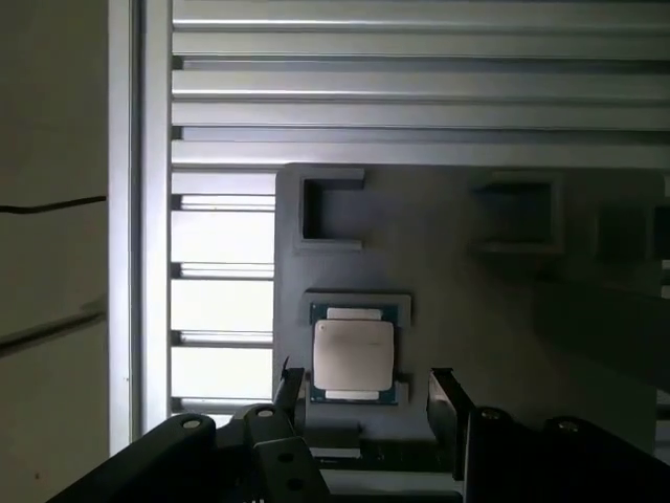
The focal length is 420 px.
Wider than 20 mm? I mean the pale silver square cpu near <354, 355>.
yes
